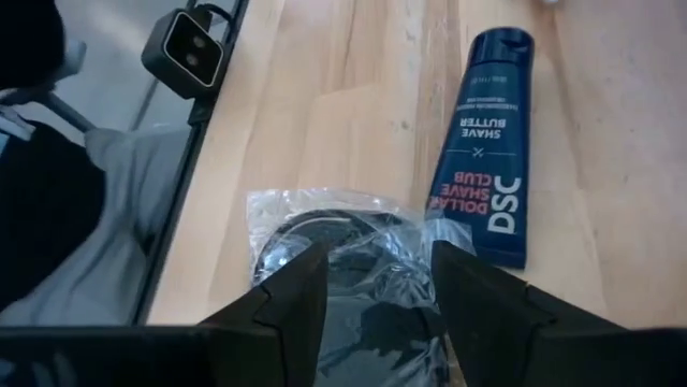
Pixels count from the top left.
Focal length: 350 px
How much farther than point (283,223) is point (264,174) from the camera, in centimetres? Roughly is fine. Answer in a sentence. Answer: How much farther point (264,174) is than point (283,223) from the camera: 4 cm.
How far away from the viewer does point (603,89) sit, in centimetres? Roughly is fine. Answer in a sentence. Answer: The image puts point (603,89) at a depth of 15 cm.
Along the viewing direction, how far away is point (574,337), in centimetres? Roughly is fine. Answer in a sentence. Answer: From where the picture was taken, point (574,337) is about 5 cm away.
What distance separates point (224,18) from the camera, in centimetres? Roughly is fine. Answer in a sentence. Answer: Relative to the camera, point (224,18) sits at a depth of 31 cm.
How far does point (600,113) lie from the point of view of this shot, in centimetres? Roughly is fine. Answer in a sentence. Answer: Point (600,113) appears at a camera distance of 15 cm.
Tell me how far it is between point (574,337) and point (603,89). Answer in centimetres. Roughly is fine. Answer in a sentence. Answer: As the crow flies, point (574,337) to point (603,89) is 15 cm.
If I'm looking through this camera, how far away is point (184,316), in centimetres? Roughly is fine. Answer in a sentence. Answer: The distance from the camera to point (184,316) is 19 cm.
